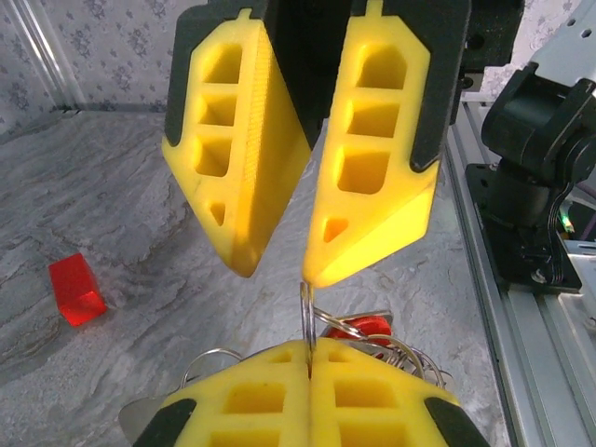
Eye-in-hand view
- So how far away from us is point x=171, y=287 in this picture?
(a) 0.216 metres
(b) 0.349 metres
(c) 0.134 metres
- (b) 0.349 metres
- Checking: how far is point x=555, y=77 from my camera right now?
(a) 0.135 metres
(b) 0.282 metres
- (b) 0.282 metres
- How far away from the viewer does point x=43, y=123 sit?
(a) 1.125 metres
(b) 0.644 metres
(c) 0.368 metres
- (b) 0.644 metres
